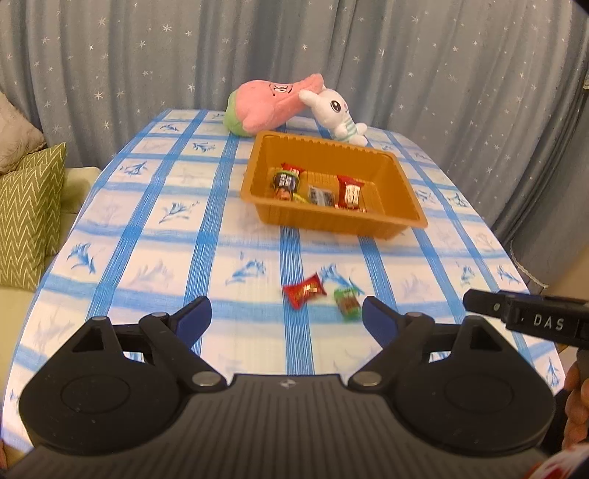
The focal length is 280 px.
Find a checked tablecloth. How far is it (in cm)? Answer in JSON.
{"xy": [155, 236], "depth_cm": 36.0}
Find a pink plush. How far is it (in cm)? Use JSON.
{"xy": [269, 105], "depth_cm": 56.2}
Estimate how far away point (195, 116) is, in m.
0.706
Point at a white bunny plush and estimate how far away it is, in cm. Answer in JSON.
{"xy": [337, 114], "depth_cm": 56.9}
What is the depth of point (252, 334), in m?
0.280
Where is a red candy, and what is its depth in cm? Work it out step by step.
Pixel: (304, 289)
Endpoints: (287, 299), (322, 283)
Size in the image = √((322 - 287)² + (299 - 283)²) = 38 px
Physical size ≈ 4.7 cm
Depth = focal length × physical size / size in the image = 280 × 4.7 / 38 = 34.6 cm
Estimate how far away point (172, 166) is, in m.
0.492
